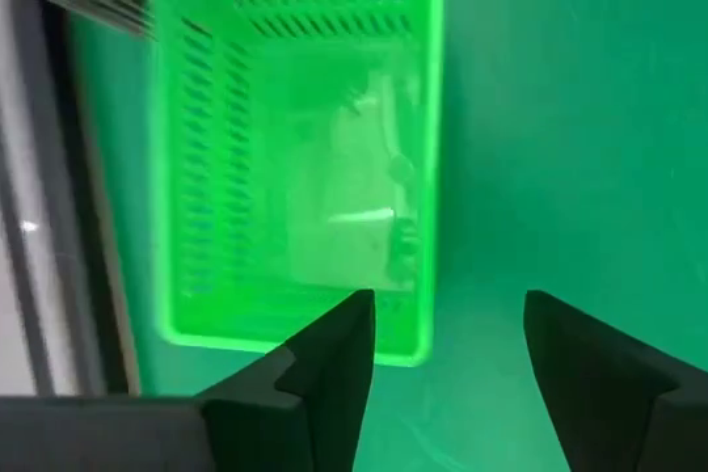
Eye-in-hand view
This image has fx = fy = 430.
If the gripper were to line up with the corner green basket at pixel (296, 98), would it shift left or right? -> Should be left.
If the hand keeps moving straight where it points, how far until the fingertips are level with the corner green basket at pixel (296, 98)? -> 128 millimetres forward.
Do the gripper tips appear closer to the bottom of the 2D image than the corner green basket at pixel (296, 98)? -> Yes.
